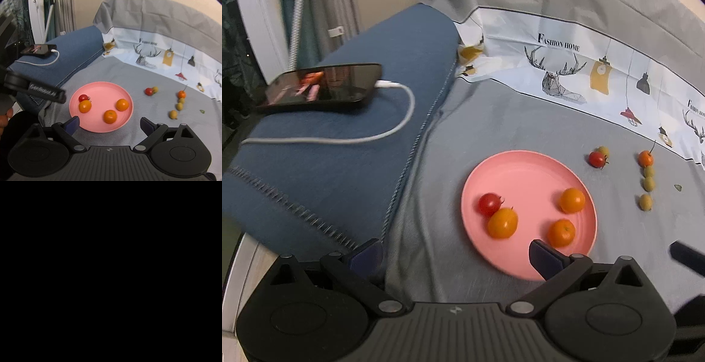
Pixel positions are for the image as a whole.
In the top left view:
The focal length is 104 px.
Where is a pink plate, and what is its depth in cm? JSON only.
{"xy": [97, 87], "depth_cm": 38.0}
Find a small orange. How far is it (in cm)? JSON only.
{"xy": [85, 106], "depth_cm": 29.9}
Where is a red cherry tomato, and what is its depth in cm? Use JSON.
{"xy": [83, 98], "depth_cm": 32.4}
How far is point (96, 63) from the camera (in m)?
0.482
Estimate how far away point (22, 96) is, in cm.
21.7
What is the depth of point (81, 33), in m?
0.465
